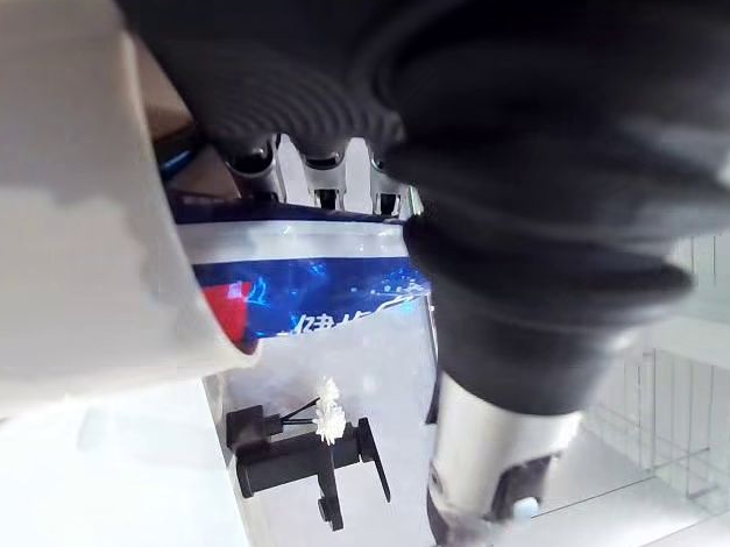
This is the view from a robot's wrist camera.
### Roughly how far is the surface at [43, 263] from the surface at [70, 340] in the actual scene (cm)? Number only.
1.7

### Compute the depth of the surface at [4, 400] in camera coordinates. Answer in cm. Number only.
7.6

### camera to the surface at [298, 297] distance pls
Answer in cm. Number only.
10.2

### Estimate the camera's range to the surface at [114, 52]. Answer in cm. Number only.
6.7

### i need the depth for the surface at [408, 148]
Answer in cm. Number only.
6.5

### Guess how far the surface at [70, 340] is from the lens. Answer in cm. Number only.
7.0

### Estimate the camera's range to the surface at [153, 286]. Answer in cm. Number only.
7.1

